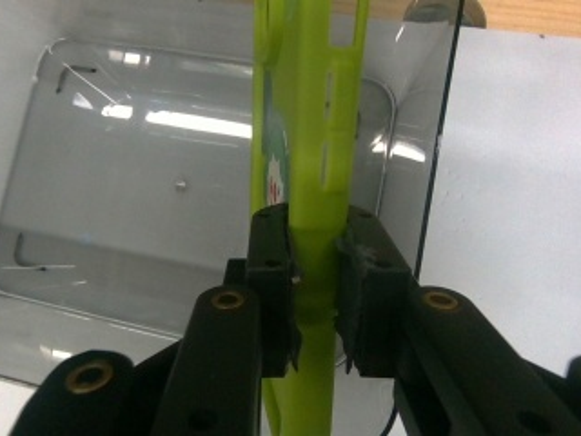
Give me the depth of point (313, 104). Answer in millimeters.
84 mm.
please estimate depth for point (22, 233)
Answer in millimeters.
230 mm.
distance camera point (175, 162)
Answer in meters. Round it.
0.23 m.
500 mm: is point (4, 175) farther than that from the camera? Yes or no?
No.
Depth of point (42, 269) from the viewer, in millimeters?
227 mm.
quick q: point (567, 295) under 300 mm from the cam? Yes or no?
Yes.
